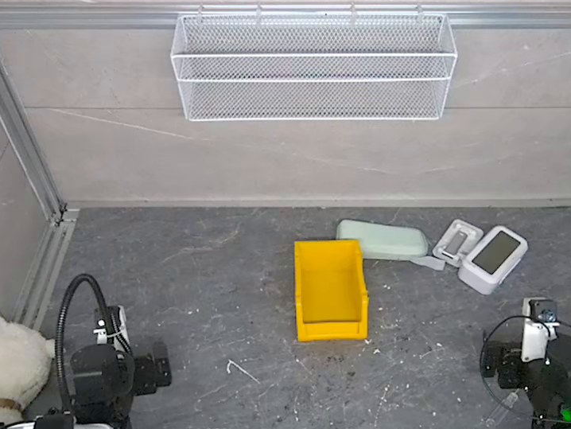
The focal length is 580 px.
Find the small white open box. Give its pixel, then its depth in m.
(453, 247), 1.144 m
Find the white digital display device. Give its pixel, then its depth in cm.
(499, 254), 109.4 cm
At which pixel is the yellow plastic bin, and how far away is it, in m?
(331, 294), 1.061 m
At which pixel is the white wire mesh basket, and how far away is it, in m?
(259, 64), 0.923 m
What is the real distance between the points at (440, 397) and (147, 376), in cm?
47.2
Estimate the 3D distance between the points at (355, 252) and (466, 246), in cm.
23.8
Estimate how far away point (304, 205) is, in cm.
124.5
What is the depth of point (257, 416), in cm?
93.4
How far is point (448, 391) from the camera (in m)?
0.964
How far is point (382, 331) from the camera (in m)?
1.037
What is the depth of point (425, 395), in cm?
95.9
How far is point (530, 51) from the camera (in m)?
1.006
